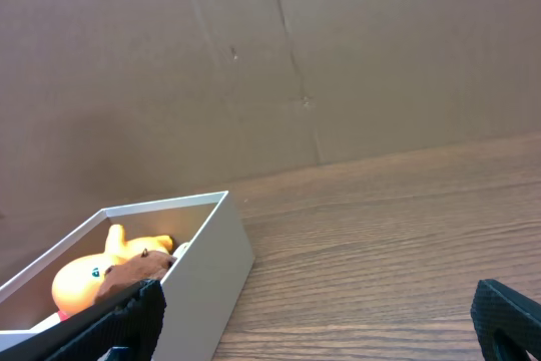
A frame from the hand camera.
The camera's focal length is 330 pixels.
Only counting the approach direction, the yellow toy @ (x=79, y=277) is forward of the fingertip plane by 6.4 in.
Relative to the end effector, the box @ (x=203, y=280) falls on the left.
The TCP must translate sideways to align with the yellow toy, by 8.7 in left.
The approach depth from the fingertips to the box is about 6.5 in.
